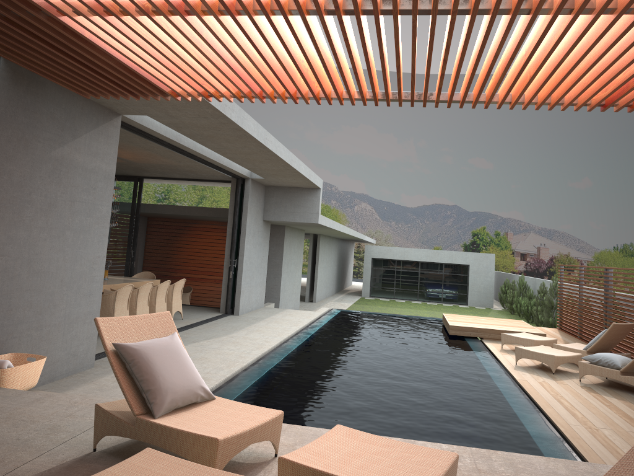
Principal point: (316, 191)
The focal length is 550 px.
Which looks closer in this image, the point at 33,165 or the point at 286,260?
the point at 33,165

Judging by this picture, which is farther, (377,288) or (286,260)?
(377,288)

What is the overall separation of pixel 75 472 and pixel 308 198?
37.3 ft

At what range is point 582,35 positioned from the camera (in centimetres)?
331

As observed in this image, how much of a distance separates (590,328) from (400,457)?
35.7 feet

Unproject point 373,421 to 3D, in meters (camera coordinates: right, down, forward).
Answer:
(0.57, 2.32, 5.55)

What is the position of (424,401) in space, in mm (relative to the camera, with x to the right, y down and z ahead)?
(1268, 2468, 6460)

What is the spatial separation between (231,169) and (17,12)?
329 inches

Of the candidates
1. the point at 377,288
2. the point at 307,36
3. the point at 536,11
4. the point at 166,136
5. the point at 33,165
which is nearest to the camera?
the point at 536,11

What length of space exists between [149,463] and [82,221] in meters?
4.43

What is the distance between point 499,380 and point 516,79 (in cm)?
528

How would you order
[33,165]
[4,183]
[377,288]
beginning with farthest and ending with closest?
[377,288] > [33,165] > [4,183]

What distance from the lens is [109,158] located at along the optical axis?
7.05 meters

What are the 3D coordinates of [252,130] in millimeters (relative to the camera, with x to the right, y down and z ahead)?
(-950, -903, 8035)

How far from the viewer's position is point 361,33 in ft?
11.6

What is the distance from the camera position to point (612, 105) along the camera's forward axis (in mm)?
4662

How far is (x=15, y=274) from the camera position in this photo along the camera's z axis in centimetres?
545

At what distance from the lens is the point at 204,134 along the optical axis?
322 inches

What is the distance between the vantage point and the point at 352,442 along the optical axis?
10.5 feet

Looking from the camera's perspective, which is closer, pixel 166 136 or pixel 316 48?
pixel 316 48

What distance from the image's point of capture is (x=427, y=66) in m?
4.04

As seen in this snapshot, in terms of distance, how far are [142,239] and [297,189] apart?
21.6 feet

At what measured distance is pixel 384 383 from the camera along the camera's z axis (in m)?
7.20
